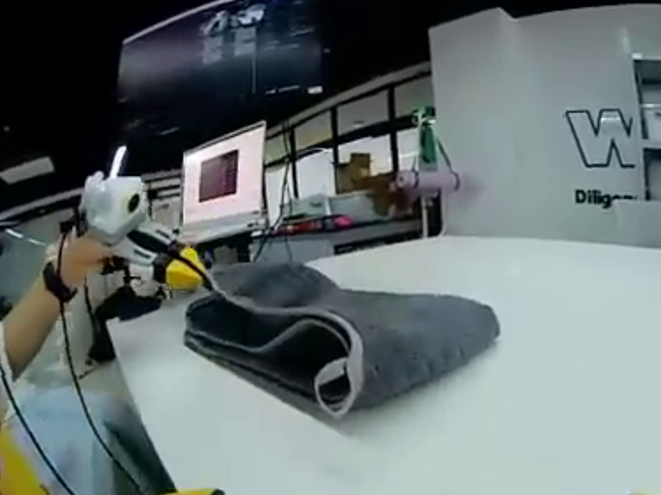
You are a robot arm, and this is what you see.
<question>i need the depth for the white table at (x=600, y=398)
(Unit: centimetres) Digits only.</question>
<answer>18.7</answer>
<question>How far does the white table at (x=600, y=398) sit from the grey towel at (x=339, y=330)? (Unit: centimetres) Digits only.</question>
<answer>18.6</answer>
<question>how much behind the grey towel at (x=339, y=330) is pixel (x=353, y=110)
(Unit: centimetres) Digits only.</question>
<answer>438.5</answer>
<question>Farther one, pixel (x=656, y=462) or pixel (x=640, y=180)?</question>
<answer>pixel (x=640, y=180)</answer>
<question>Any idea how far pixel (x=584, y=168) is from pixel (x=353, y=110)? (Unit: centimetres) Digits only.</question>
<answer>306.4</answer>
<question>From where this photo was taken, how far away is pixel (x=584, y=168)? (Unit: centimetres) Digits only.</question>
<answer>223.4</answer>
<question>Please tell me the depth of pixel (x=480, y=249) as seen from the camera. (Unit: centimetres) Digits only.</question>
<answer>96.3</answer>
